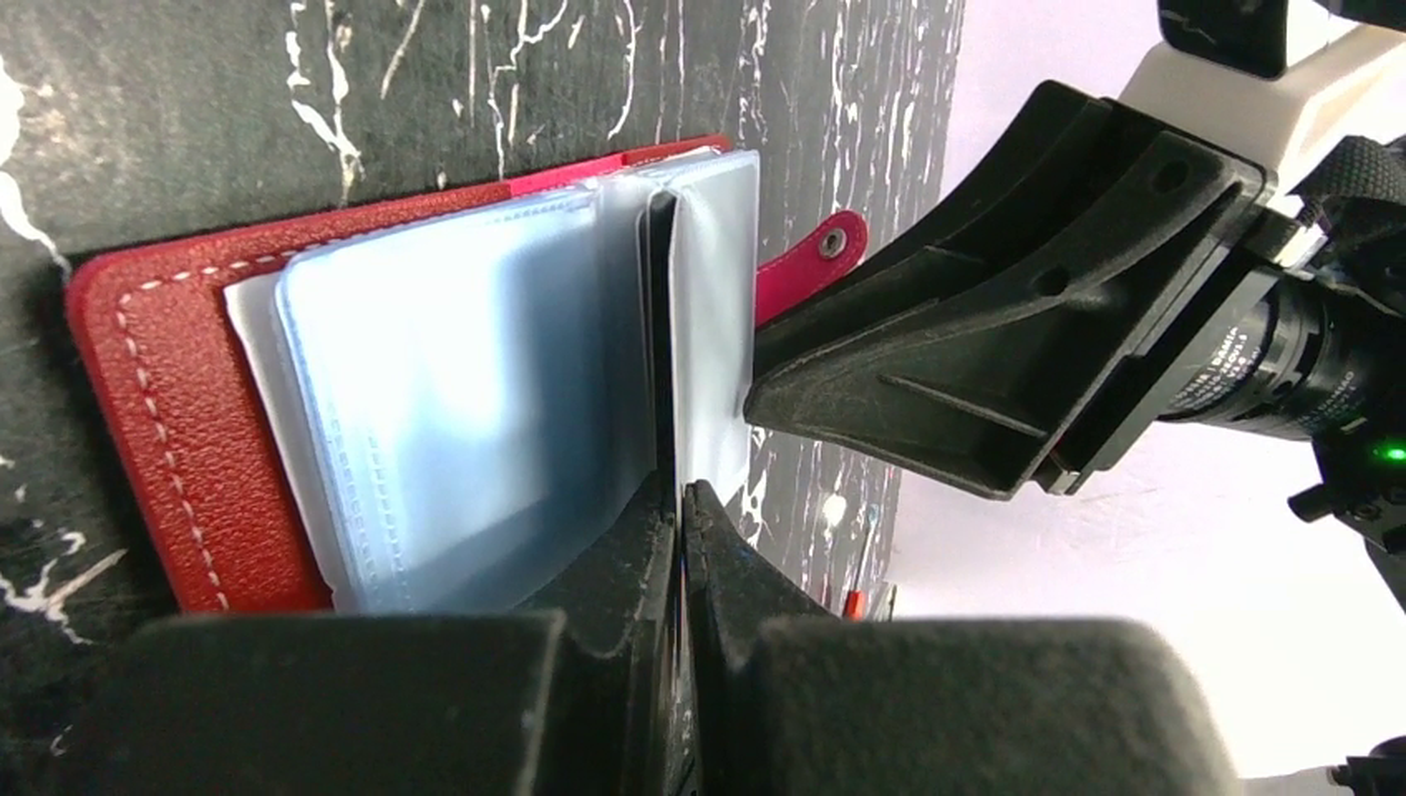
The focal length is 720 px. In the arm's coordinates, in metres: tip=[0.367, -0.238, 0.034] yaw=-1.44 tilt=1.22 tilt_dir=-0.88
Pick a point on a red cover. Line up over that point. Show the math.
Red cover: at (158, 344)
Where the gripper would land: (590, 472)
Error right in the picture ≈ -0.082 m
Error up in the picture ≈ 0.050 m
Picture right, in the arm's axes = (cos(yaw), sin(yaw)) = (cos(-1.44), sin(-1.44)) = (0.130, -0.991)
Picture up, in the arm's axes = (-sin(yaw), cos(yaw)) = (0.991, 0.130)
Move = error right × picture right + error up × picture up = -0.082 × (0.130, -0.991) + 0.050 × (0.991, 0.130) = (0.039, 0.088) m
Target = tip + move = (0.367, -0.238) + (0.039, 0.088) = (0.406, -0.150) m
Distance to move = √(0.039² + 0.088²) = 0.096 m
Lined up before moving (within 0.02 m)? 0.096 ≥ 0.02, so no
